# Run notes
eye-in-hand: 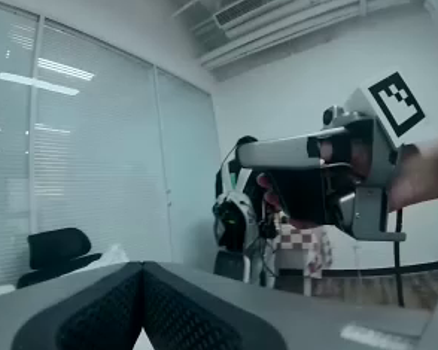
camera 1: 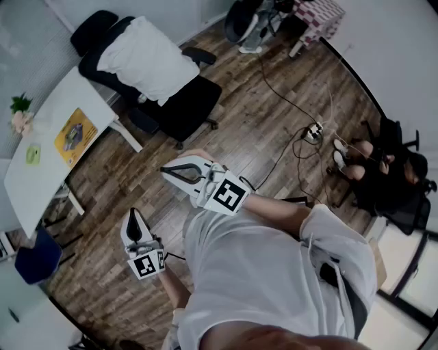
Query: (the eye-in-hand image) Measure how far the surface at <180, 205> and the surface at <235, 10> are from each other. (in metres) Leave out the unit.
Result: 2.14
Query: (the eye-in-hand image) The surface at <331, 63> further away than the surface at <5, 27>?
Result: Yes
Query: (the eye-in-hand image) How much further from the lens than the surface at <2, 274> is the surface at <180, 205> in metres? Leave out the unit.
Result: 1.08
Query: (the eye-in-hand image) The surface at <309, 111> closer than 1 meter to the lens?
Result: No
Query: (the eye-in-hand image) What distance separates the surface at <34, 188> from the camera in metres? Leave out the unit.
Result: 0.79
